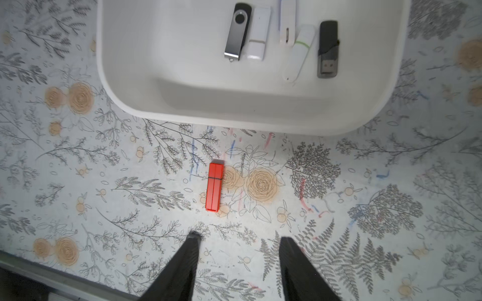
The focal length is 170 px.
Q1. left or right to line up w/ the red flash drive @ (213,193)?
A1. Left

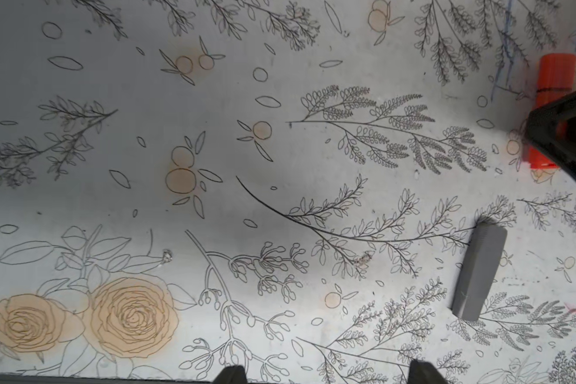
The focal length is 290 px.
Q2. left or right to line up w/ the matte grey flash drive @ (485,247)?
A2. Right

